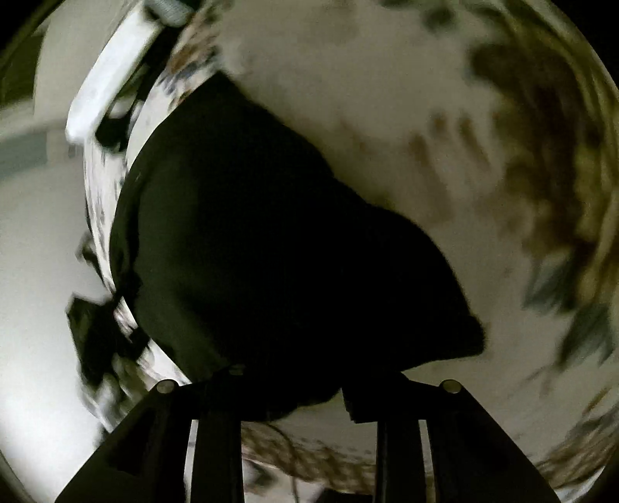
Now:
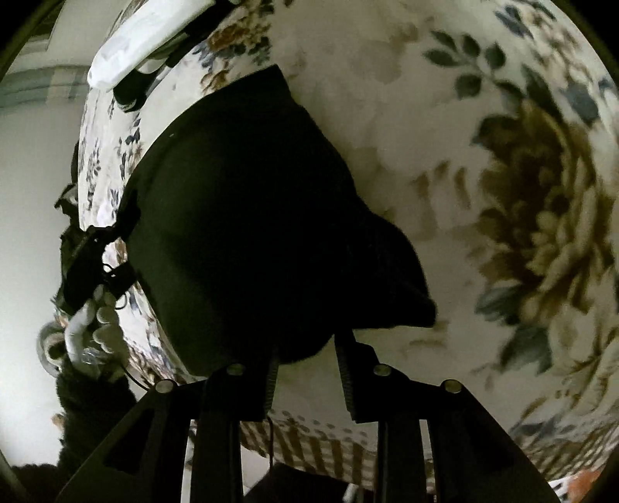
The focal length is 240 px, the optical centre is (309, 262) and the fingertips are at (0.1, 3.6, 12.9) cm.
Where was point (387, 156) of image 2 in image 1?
[367, 128]
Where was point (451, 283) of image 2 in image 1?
[486, 274]
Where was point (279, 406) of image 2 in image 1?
[311, 435]
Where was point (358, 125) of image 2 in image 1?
[325, 103]
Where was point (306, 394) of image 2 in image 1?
[337, 423]
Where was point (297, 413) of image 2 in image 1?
[332, 441]
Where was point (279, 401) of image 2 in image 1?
[311, 430]
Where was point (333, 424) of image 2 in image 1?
[369, 450]
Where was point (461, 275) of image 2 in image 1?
[499, 260]
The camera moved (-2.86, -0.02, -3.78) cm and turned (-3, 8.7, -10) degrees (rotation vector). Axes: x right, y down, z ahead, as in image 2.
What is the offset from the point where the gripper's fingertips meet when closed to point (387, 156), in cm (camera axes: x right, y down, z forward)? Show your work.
In image 1: (367, 128)
Lens distortion: noticeable, but triangulation still works here
With the camera's turn undone = (367, 128) rotated by (3, -8.7, 10) degrees = (354, 125)
Disparity in x = 354 − 387 = -33 px
Pixels from centre = 354 − 309 = 45 px
Depth = (focal length × move right − pixels from centre × move ahead) ÷ disparity = (240 × (-2.86) − 45 × (-3.78)) ÷ (-33) = (-686.4 − (-170.1)) ÷ (-33) = -516.3 ÷ (-33) = 15.6 cm
Right of the camera ≈ 5.7 cm
Down from the camera ≈ -7.7 cm
From the fingertips = (right, down, depth) − fingertips = (5.7, -7.7, 15.6) − (0.1, 3.6, 12.9) = (5.6, -11.3, 2.7) cm
Would closing now pinch that exact spot? no
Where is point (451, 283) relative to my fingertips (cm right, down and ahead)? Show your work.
In image 1: (486, 274)
Lens distortion: too large to triangulate
Estimated depth ≈ 15.9 cm
Right of the camera ≈ 10.8 cm
Down from the camera ≈ 1.6 cm
From the fingertips = (right, down, depth) − fingertips = (10.8, 1.6, 15.9) − (0.1, 3.6, 12.9) = (10.7, -2.0, 3.0) cm
Would closing now pinch that exact spot? no
